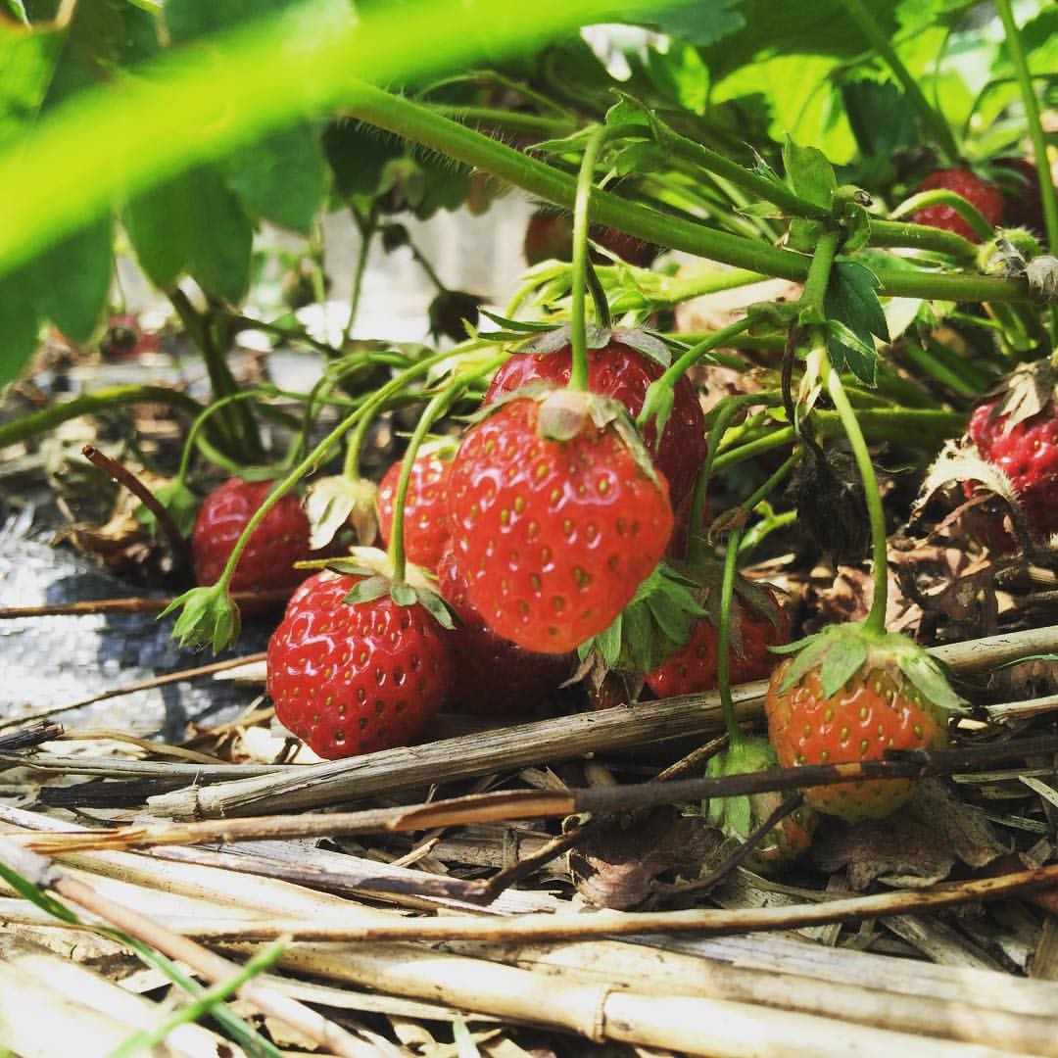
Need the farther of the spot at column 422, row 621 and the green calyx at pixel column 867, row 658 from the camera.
the spot at column 422, row 621
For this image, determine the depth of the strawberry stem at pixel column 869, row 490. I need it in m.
0.26 m
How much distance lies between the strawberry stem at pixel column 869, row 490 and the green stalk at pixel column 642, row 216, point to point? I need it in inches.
2 in
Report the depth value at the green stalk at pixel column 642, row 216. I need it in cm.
27 cm
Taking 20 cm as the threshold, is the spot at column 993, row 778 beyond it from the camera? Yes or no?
yes
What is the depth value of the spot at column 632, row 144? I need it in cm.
26 cm
